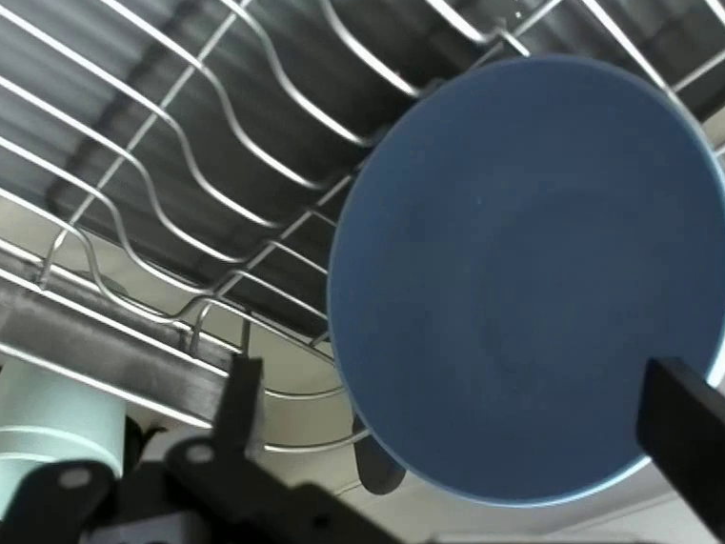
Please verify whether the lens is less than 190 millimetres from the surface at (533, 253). No.
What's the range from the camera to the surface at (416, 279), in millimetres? 328 millimetres.
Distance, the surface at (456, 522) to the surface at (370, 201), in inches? 8.3 inches.
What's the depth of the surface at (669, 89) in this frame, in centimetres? 31.5 centimetres.
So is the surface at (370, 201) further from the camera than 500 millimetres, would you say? No.
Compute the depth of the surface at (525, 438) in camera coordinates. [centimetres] 28.5 centimetres.
